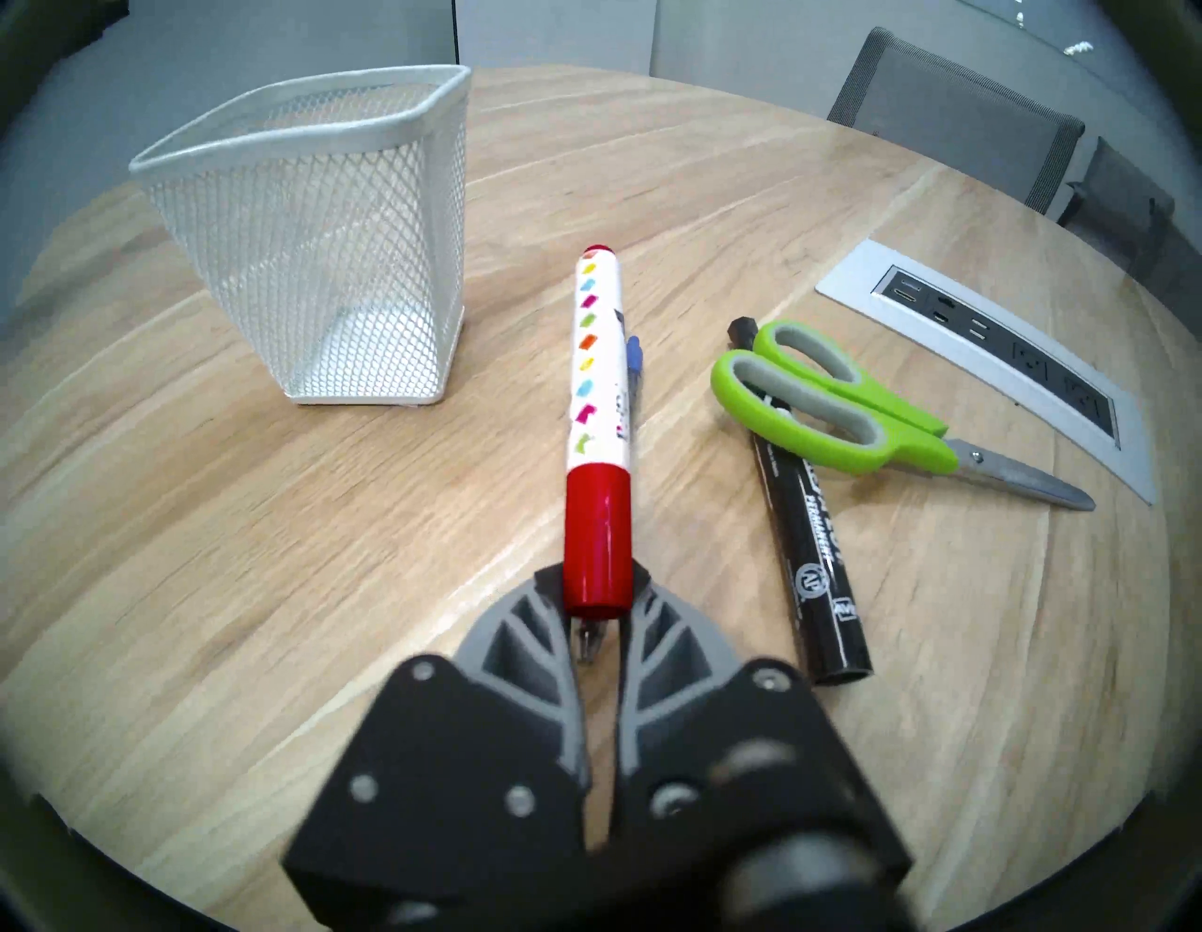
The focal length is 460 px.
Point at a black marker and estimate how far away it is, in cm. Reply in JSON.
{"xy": [828, 629], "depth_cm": 12.4}
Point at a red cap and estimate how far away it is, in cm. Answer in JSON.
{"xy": [598, 561], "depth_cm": 9.9}
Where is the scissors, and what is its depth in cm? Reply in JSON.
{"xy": [886, 428], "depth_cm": 16.2}
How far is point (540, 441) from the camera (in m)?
0.182
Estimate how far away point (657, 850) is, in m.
0.044
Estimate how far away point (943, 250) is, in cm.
34.3
